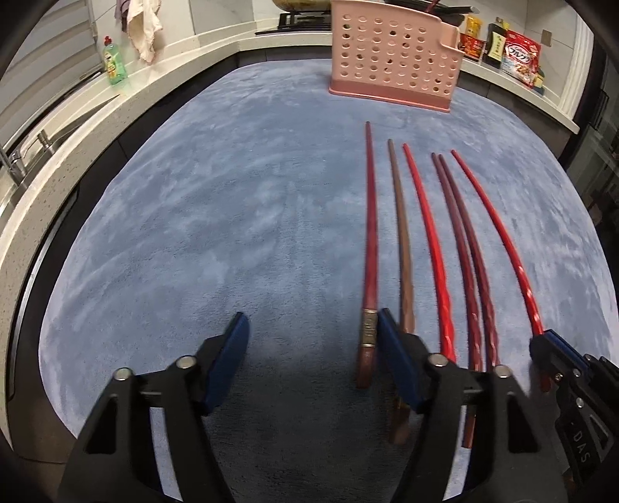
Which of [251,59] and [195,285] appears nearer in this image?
[195,285]

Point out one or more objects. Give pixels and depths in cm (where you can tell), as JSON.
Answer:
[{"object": "blue cloth", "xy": [193, 216], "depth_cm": 15.7}, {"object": "hanging towel", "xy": [144, 27]}, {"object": "pink perforated utensil holder", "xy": [391, 58], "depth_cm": 21.5}, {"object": "sink tap", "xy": [12, 163]}, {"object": "green soap bottle", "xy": [114, 62]}]

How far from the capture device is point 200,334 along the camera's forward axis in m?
0.114

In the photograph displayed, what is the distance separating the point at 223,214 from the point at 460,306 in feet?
0.543

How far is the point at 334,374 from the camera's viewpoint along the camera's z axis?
0.344 feet

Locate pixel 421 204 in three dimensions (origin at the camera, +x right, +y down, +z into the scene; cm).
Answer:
(8.2, -3.5, 16.0)

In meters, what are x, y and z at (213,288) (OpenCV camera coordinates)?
(-0.056, 0.021, 0.129)

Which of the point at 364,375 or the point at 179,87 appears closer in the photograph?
the point at 364,375

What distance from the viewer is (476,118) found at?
0.885 ft

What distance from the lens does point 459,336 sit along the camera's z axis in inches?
4.36

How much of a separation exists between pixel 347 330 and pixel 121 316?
14.5 cm

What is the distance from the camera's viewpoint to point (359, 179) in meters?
0.175

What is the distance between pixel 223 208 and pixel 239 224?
0.070 feet

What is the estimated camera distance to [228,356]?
0.281 ft

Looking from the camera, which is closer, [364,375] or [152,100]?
[364,375]

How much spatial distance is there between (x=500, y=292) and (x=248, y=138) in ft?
0.826

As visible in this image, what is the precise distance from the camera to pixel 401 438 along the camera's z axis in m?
0.084

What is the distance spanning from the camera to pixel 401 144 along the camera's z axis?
20.5 cm
